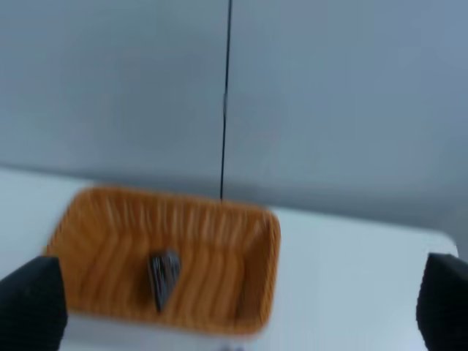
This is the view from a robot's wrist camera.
The distance from the camera to the black tube at (164, 276) is 21 inches.
I need to move sideways to line up with the black tube at (164, 276), and the move is 3 inches left.
